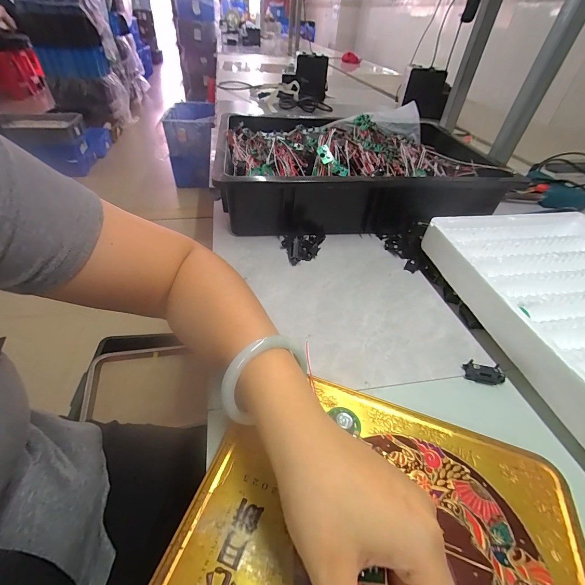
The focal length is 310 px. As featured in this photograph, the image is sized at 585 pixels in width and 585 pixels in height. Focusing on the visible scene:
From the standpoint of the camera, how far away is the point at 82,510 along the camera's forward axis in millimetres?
291

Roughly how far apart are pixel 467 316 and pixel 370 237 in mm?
187

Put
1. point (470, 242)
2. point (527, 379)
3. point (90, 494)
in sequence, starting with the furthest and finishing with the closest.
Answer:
point (470, 242) > point (90, 494) > point (527, 379)

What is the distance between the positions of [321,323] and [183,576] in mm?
225

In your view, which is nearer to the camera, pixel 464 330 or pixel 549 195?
pixel 464 330

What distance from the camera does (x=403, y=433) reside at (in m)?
0.24

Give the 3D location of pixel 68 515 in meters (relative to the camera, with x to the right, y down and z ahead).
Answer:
(-0.204, 0.203, 0.279)

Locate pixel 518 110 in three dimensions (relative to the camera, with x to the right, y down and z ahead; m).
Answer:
(0.402, -0.324, 0.544)

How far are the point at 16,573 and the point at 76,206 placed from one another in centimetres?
27.8

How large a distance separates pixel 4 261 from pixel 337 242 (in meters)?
0.37

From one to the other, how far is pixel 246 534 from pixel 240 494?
0.02 m

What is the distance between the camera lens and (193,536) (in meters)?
0.18

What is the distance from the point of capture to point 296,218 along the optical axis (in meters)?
0.48

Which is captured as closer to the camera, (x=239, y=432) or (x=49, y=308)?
(x=239, y=432)

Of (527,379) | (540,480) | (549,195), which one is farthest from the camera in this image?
(549,195)

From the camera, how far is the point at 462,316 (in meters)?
0.35

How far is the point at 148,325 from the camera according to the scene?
0.91 meters

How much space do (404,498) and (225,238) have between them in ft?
1.26

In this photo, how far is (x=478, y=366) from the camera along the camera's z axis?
11.39 inches

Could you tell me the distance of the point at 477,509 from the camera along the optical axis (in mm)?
199

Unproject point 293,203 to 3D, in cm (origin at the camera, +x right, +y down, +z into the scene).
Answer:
(0.2, -13.6, 46.8)

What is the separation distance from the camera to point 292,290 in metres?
0.37

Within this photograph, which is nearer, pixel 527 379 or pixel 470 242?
pixel 527 379
